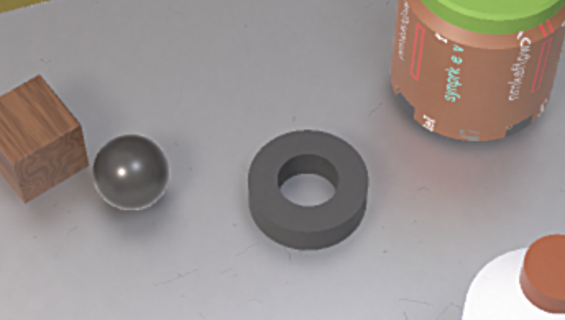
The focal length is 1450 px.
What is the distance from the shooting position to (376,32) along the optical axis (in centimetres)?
82.8

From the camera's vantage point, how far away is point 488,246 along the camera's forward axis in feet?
2.464

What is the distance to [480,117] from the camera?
2.498ft

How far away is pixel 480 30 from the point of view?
0.707m

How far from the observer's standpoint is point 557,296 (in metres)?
0.575

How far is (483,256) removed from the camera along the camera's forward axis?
29.45 inches

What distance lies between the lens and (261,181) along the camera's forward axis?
750 millimetres
